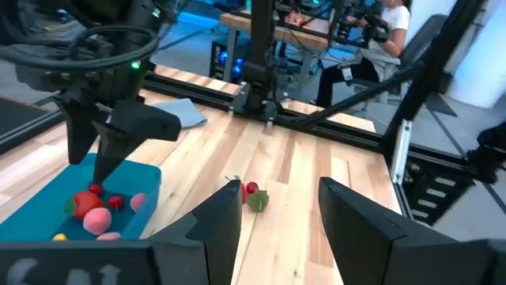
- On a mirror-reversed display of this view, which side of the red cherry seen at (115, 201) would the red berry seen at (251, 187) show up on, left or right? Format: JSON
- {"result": "left"}
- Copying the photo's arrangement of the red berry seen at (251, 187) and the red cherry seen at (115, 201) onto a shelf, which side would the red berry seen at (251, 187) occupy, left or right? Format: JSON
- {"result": "right"}
